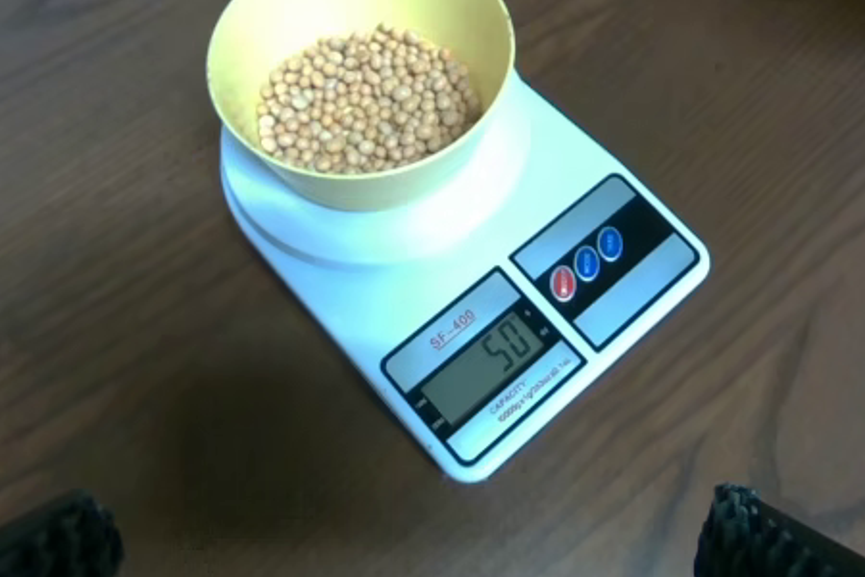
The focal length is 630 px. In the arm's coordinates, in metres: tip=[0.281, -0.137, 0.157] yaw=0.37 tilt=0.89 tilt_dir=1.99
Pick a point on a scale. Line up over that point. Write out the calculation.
Scale: at (533, 331)
Where the gripper would land: (431, 572)
Error right in the image ≈ 0.043 m
Error up in the image ≈ 0.093 m
Image right, in the arm's axes = (cos(yaw), sin(yaw)) = (cos(0.37), sin(0.37)) = (0.932, 0.362)
Image up, in the arm's axes = (-sin(yaw), cos(yaw)) = (-0.362, 0.932)
Move = error right · image right + error up · image up = 0.043 · (0.932, 0.362) + 0.093 · (-0.362, 0.932) = (0.006, 0.102) m
Target = tip + move = (0.281, -0.137) + (0.006, 0.102) = (0.287, -0.035) m
Length of the move = √(0.006² + 0.102²) = 0.102 m
Lined up to begin with (within 0.02 m)? 0.102 ≥ 0.02, so no
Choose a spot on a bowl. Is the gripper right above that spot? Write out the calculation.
Bowl: at (360, 70)
Where the gripper would land: (431, 572)
Error right in the image ≈ -0.029 m
Error up in the image ≈ 0.204 m
Image right, in the arm's axes = (cos(yaw), sin(yaw)) = (cos(0.37), sin(0.37)) = (0.932, 0.362)
Image up, in the arm's axes = (-sin(yaw), cos(yaw)) = (-0.362, 0.932)
Move = error right · image right + error up · image up = -0.029 · (0.932, 0.362) + 0.204 · (-0.362, 0.932) = (-0.101, 0.180) m
Target = tip + move = (0.281, -0.137) + (-0.101, 0.180) = (0.180, 0.043) m
Length of the move = √((-0.101)² + 0.180²) = 0.206 m
Lined up (within 0.02 m)? 0.206 ≥ 0.02, so no
